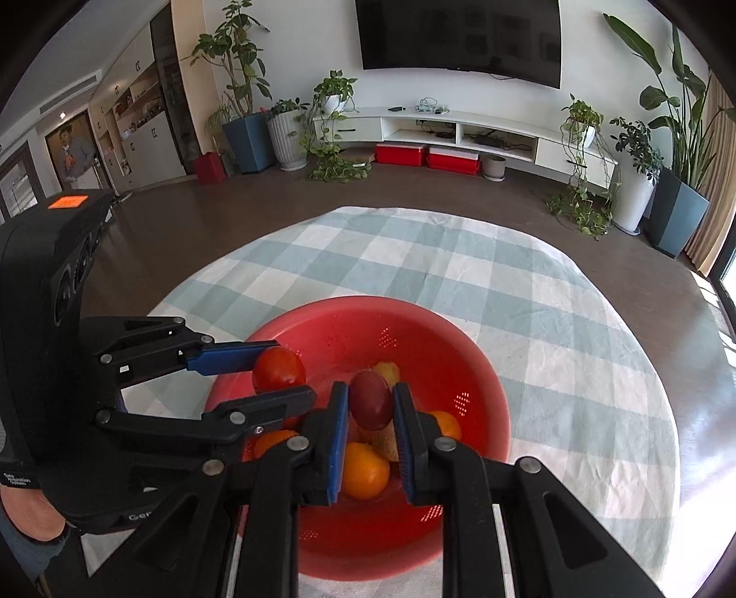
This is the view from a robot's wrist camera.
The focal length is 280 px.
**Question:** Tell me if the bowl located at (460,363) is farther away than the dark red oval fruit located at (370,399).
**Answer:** Yes.

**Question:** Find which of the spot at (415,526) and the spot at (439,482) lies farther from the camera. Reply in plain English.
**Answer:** Between the spot at (415,526) and the spot at (439,482), the more distant from the lens is the spot at (415,526).

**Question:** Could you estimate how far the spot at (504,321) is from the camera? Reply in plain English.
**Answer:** The spot at (504,321) has a depth from the camera of 26.4 cm.

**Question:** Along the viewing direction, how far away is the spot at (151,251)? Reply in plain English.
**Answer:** Along the camera's viewing axis, the spot at (151,251) is 154.0 cm out.

